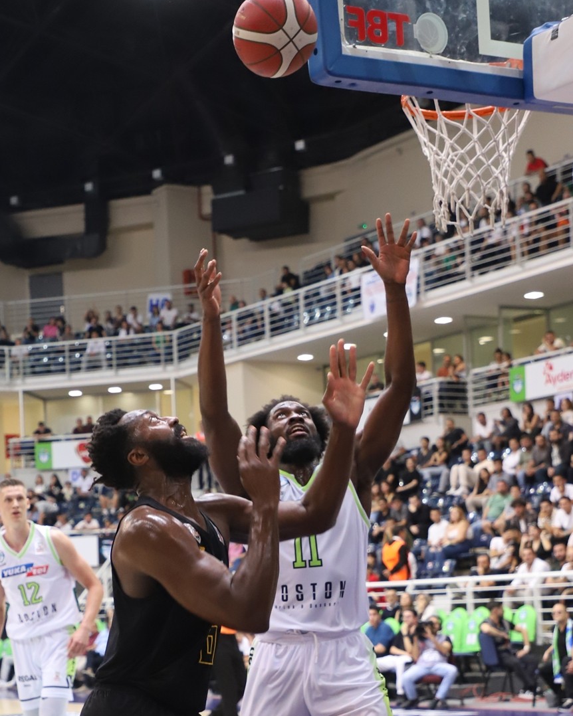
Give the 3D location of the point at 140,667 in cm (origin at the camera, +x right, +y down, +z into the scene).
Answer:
(-42, 90, 320)

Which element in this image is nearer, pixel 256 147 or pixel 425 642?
pixel 425 642

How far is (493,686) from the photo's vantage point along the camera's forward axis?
12897mm

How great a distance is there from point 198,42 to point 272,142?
4.94 m

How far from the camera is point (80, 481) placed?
2707 centimetres

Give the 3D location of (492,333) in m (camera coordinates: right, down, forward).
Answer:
(4.43, -0.53, 23.80)

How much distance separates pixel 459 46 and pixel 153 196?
26657mm

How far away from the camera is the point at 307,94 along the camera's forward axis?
2548cm

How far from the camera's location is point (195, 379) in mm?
28827

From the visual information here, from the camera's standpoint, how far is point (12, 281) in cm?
3304

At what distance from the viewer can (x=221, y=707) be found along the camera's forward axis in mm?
8481

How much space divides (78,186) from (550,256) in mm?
15872

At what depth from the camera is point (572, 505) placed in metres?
14.1

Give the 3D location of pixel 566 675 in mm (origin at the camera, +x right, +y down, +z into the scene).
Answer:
(2699, 3072, 10747)

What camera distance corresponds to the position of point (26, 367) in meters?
29.5

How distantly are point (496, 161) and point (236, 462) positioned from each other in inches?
137

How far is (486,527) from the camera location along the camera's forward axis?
1513cm

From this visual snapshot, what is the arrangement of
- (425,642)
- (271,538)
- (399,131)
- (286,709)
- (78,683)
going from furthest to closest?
(399,131)
(78,683)
(425,642)
(286,709)
(271,538)

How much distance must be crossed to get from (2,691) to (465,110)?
14858 millimetres

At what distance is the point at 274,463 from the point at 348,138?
25469 millimetres

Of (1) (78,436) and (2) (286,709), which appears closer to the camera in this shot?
(2) (286,709)

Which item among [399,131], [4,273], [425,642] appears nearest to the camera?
[425,642]

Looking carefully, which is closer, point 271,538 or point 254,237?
point 271,538
